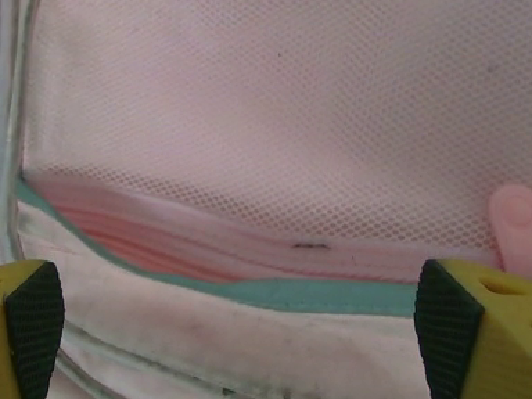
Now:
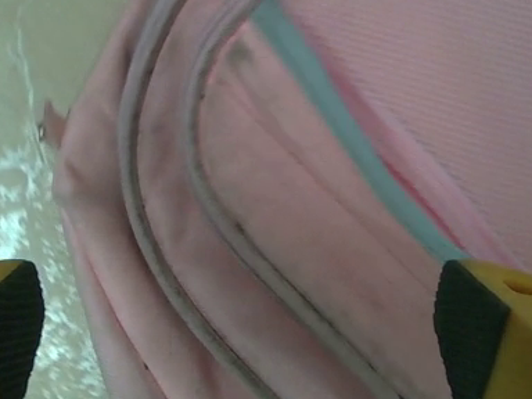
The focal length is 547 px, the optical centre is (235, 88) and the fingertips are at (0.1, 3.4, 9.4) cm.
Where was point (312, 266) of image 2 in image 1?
[136, 328]
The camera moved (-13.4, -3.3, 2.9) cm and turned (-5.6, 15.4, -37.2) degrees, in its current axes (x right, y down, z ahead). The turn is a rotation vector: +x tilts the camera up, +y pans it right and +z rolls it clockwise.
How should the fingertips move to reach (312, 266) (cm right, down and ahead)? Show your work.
Same point in image 1: (136, 328)
Lens distortion: small
With the camera's turn undone = (136, 328) rotated by (5.6, -15.4, 37.2) degrees = (-137, 129)
Shift in x = -137 − 312 = -449 px
Pixels from centre = -137 − 235 = -372 px
Depth = (focal length × move right − pixels from centre × move ahead) / shift = (547 × (-13.4) − (-372) × 2.9) / (-449) = (-7329.8 − (-1078.8)) / (-449) = -6251 / (-449) = 13.9 cm
Right of the camera = (x − centre x) × depth / focal length = (312 − 235) × 13.9 / 547 = 2.0 cm
Down from the camera = (y − centre y) × depth / focal length = (266 − 88) × 13.9 / 547 = 4.5 cm
Offset = (right, down, depth) − fingertips = (2.0, 4.5, 13.9) − (0.1, 3.4, 9.4) = (1.9, 1.1, 4.5) cm
Between the fingers? no
